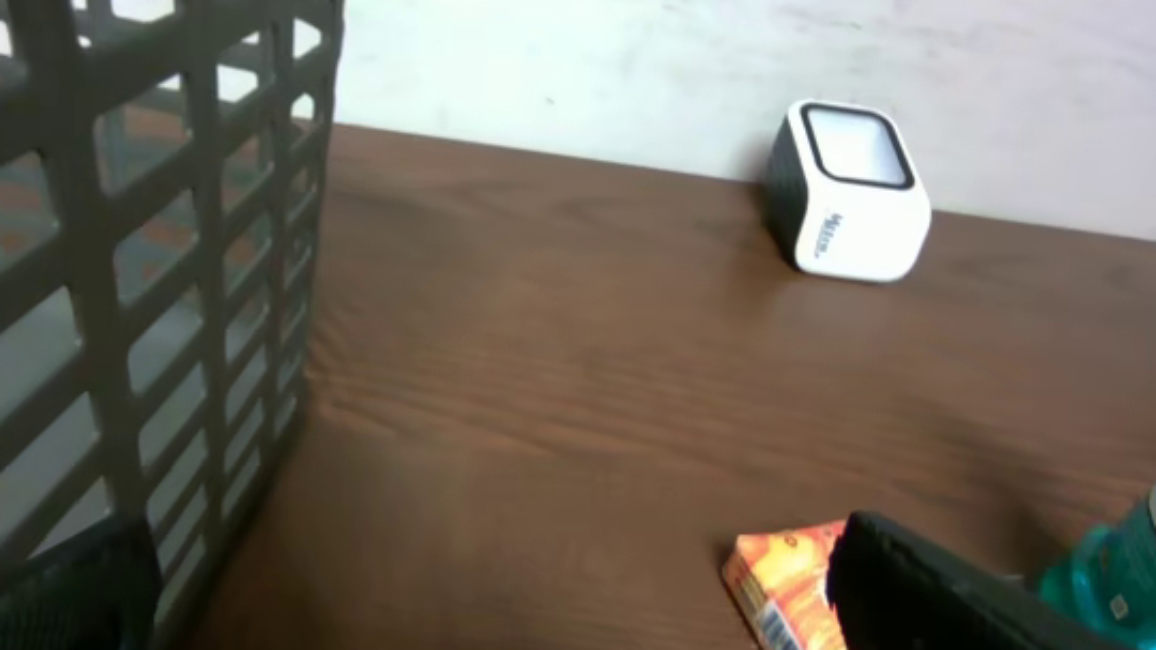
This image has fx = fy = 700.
What's the grasp width for the scanner, in centimeters? Round it.
12 cm
Roughly how far is the orange box located at x=798, y=595 from the scanner located at x=849, y=193 in the actual scene, in centimeters? Round it.
31 cm
Along the viewing direction, how far away is the orange box, in centimeters? Round it.
25 cm
